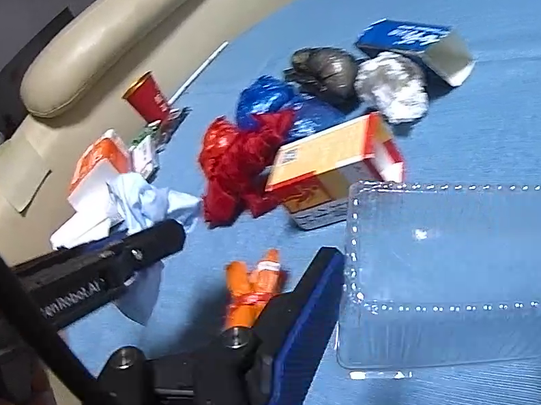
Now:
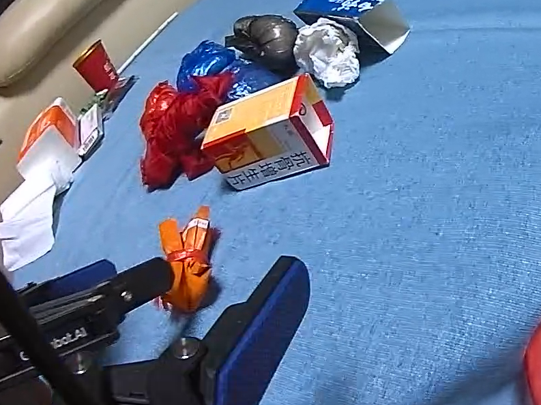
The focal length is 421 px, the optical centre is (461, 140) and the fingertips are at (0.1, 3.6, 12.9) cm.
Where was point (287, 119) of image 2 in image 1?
[360, 161]
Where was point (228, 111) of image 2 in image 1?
[294, 151]
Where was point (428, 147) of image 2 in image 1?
[506, 185]
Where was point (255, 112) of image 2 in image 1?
[324, 153]
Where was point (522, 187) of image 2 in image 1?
out of view
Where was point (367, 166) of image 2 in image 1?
[444, 206]
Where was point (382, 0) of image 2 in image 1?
[447, 32]
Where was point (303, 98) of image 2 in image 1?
[375, 138]
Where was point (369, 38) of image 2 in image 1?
[434, 71]
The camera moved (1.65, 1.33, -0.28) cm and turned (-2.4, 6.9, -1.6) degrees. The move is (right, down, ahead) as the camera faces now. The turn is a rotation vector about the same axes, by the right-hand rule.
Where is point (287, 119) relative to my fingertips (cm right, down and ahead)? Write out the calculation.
Same point in image 1: (360, 161)
Lens distortion: too large to triangulate
Depth by eye ~ 24.1 cm
Right of the camera ~ -10.6 cm
Down from the camera ~ -1.3 cm
From the fingertips = (right, down, depth) - fingertips = (-10.6, -1.3, 24.1) - (0.1, 3.6, 12.9) = (-10.7, -4.9, 11.2) cm
Is that point where the fingertips would close? no
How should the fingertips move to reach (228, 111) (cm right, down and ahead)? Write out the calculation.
Same point in image 1: (294, 151)
Lens distortion: too large to triangulate
Depth by eye ~ 26.6 cm
Right of the camera ~ -16.5 cm
Down from the camera ~ -2.1 cm
From the fingertips = (right, down, depth) - fingertips = (-16.5, -2.1, 26.6) - (0.1, 3.6, 12.9) = (-16.6, -5.7, 13.7) cm
Is that point where the fingertips would close? no
